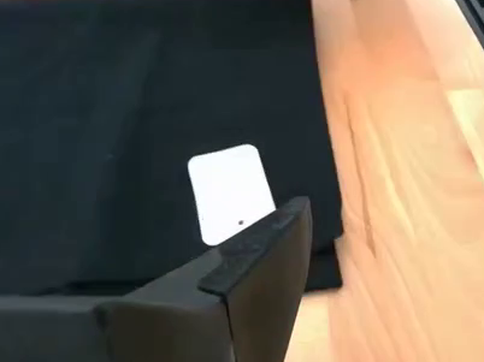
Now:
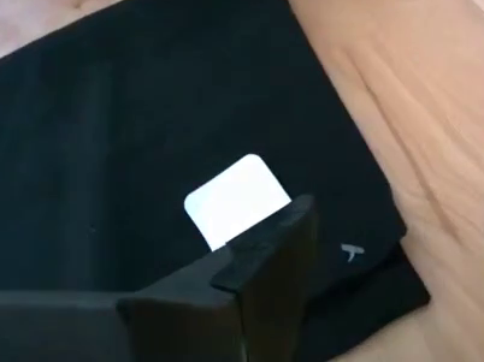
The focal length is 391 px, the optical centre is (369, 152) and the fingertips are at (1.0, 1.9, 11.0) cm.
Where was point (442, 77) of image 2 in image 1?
[405, 141]
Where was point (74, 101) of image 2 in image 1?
[120, 53]
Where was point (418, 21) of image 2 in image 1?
[404, 93]
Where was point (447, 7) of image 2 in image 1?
[427, 93]
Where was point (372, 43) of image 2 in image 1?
[365, 98]
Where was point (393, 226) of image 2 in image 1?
[333, 229]
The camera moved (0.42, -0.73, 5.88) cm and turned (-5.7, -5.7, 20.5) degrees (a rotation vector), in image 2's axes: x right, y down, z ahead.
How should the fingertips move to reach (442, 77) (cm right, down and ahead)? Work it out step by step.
Same point in image 1: (405, 141)
Lens distortion: small
With the camera's turn undone = (405, 141) rotated by (5.7, 5.7, -20.5) degrees = (431, 83)
Disparity in x = 431 - 442 = -11 px
Pixels from centre = 431 - 369 = 62 px
Depth = (focal length × move right - pixels from centre × move ahead) / disparity = (391 × 0.42 - 62 × 5.88) / (-11) = (164.22 - 364.56) / (-11) = -200.34 / (-11) = 18.2 cm
Right of the camera = (x - centre x) × depth / focal length = (442 - 369) × 18.2 / 391 = 3.4 cm
Down from the camera = (y - centre y) × depth / focal length = (77 - 152) × 18.2 / 391 = -3.5 cm
Offset = (right, down, depth) - fingertips = (3.4, -3.5, 18.2) - (1.0, 1.9, 11.0) = (2.4, -5.4, 7.2) cm
Is that point where the fingertips would close? no
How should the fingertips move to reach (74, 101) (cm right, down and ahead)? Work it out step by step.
Same point in image 1: (120, 53)
Lens distortion: small
With the camera's turn undone = (120, 53) rotated by (5.7, 5.7, -20.5) degrees = (143, 103)
Disparity in x = 143 - 74 = 69 px
Pixels from centre = 143 - 369 = -226 px
Depth = (focal length × move right - pixels from centre × move ahead) / disparity = (391 × 0.42 - (-226) × 5.88) / 69 = (164.22 - (-1328.88)) / 69 = 1493.1 / 69 = 21.6 cm
Right of the camera ≈ -16.5 cm
Down from the camera ≈ -2.8 cm
Offset = (right, down, depth) - fingertips = (-16.5, -2.8, 21.6) - (1.0, 1.9, 11.0) = (-17.5, -4.7, 10.6) cm
Is that point where the fingertips would close? no
